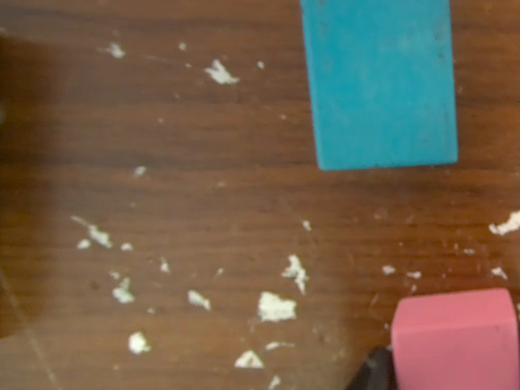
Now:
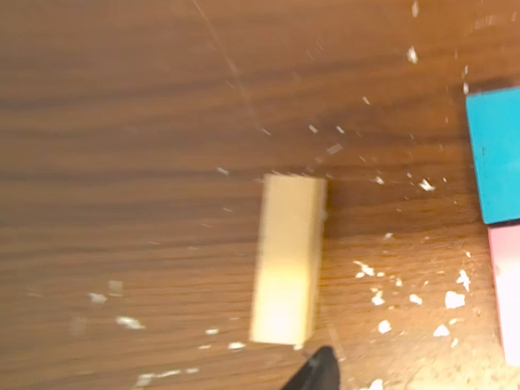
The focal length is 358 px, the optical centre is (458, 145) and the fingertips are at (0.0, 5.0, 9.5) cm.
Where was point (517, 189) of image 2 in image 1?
[400, 98]
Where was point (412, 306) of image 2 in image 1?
[193, 311]
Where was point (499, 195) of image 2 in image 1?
[355, 107]
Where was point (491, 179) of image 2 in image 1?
[338, 68]
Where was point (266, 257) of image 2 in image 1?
out of view
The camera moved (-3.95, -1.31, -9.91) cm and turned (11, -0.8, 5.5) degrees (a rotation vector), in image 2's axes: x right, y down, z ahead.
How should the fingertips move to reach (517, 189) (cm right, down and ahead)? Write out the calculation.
In image 1: (400, 98)
Lens distortion: small
With the camera's turn undone = (400, 98) rotated by (-11, 0.8, -5.5) degrees = (404, 172)
Parallax in x = 404 − 517 = -113 px
Pixels from centre = 404 − 458 = -54 px
Depth = (focal length × move right − pixels from centre × move ahead) ÷ parallax = (358 × (-3.95) − (-54) × (-9.91)) ÷ (-113) = (-1414.1 − 535.14) ÷ (-113) = -1949.24 ÷ (-113) = 17.2 cm
Right of the camera = (x − centre x) × depth ÷ focal length = (517 − 458) × 17.2 ÷ 358 = 2.8 cm
Down from the camera = (y − centre y) × depth ÷ focal length = (189 − 145) × 17.2 ÷ 358 = 2.1 cm
Offset = (right, down, depth) − fingertips = (2.8, 2.1, 17.2) − (0.0, 5.0, 9.5) = (2.8, -2.9, 7.7) cm
Would the fingertips close on that exact spot? no
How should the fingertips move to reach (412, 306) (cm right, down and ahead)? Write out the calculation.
In image 1: (193, 311)
Lens distortion: small
With the camera's turn undone = (193, 311) rotated by (-11, 0.8, -5.5) degrees = (190, 430)
Parallax in x = 190 − 412 = -222 px
Pixels from centre = 190 − 458 = -268 px
Depth = (focal length × move right − pixels from centre × move ahead) ÷ parallax = (358 × (-3.95) − (-268) × (-9.91)) ÷ (-222) = (-1414.1 − 2655.88) ÷ (-222) = -4069.98 ÷ (-222) = 18.3 cm
Right of the camera ≈ -2.3 cm
Down from the camera ≈ 7.6 cm
Offset = (right, down, depth) − fingertips = (-2.3, 7.6, 18.3) − (0.0, 5.0, 9.5) = (-2.3, 2.6, 8.8) cm
Would the fingertips close on that exact spot? no
